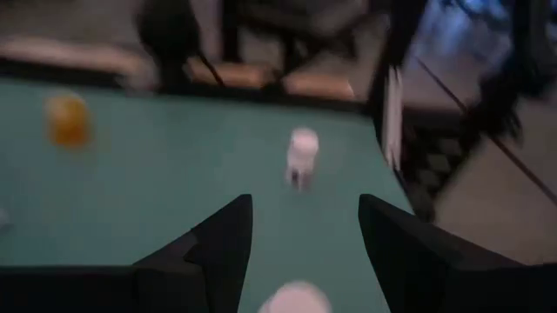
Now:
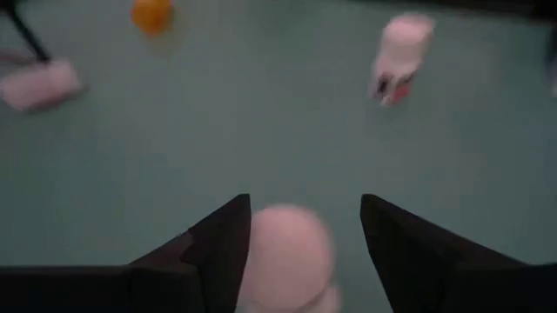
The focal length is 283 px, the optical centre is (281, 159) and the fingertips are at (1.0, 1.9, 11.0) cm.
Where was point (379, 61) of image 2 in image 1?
[289, 158]
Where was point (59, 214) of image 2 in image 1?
out of view
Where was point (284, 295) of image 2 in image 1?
out of view
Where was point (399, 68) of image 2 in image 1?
[303, 164]
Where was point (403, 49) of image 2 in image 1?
[303, 151]
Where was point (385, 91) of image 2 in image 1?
[297, 179]
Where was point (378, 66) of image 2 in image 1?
[289, 161]
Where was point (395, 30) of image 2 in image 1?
[296, 138]
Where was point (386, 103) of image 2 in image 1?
[299, 187]
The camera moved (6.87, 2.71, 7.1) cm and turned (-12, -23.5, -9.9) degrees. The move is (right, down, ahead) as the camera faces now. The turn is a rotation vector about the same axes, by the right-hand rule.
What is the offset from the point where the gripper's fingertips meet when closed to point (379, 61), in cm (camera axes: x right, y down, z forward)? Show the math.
Same point in image 1: (289, 158)
Lens distortion: small
Without the rotation = (289, 158) rotated by (12, 23.5, 9.9) degrees = (421, 107)
Parallax in y = 107 - 61 = 46 px
Pixels from centre = 107 - 159 = -52 px
Depth = (focal length * move down - pixels from centre * move ahead) / parallax = (283 * 2.71 - (-52) * 7.1) / 46 = (766.93 - (-369.2)) / 46 = 1136.13 / 46 = 24.7 cm
Right of the camera ≈ 8.7 cm
Down from the camera ≈ -8.7 cm
From the fingertips = (right, down, depth) - fingertips = (8.7, -8.7, 24.7) - (1.0, 1.9, 11.0) = (7.7, -10.6, 13.7) cm
Between the fingers? no
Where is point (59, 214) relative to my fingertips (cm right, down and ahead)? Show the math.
Same point in image 1: out of view, so can't triangulate
Depth by eye ≈ 21.7 cm
Right of the camera ≈ -17.2 cm
Down from the camera ≈ 4.3 cm
From the fingertips = (right, down, depth) - fingertips = (-17.2, 4.3, 21.7) - (1.0, 1.9, 11.0) = (-18.2, 2.4, 10.7) cm
Between the fingers? no
